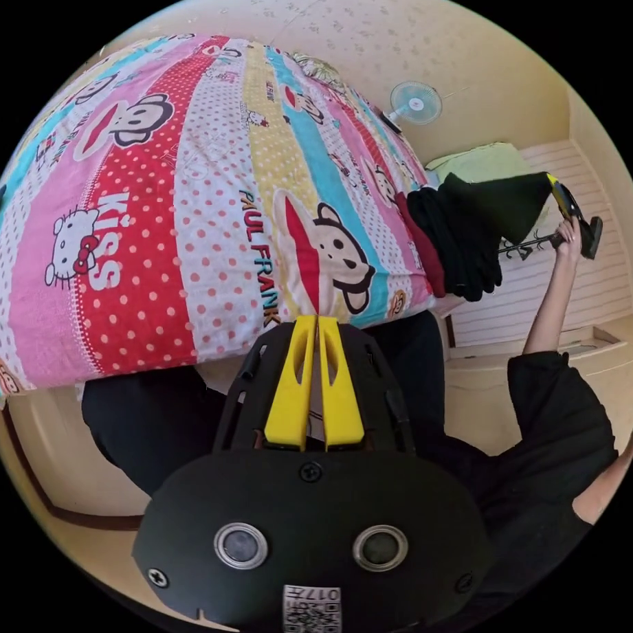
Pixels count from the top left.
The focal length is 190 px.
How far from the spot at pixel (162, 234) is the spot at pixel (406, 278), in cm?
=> I'd say 48.7 centimeters.
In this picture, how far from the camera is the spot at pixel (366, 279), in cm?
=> Close to 35.3 centimeters.
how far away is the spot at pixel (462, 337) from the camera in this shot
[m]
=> Roughly 2.430 meters from the viewpoint.
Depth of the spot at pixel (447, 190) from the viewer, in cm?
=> It's about 49.3 centimeters away.
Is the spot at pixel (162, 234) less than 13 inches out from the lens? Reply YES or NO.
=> YES
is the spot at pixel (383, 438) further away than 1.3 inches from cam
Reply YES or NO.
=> YES
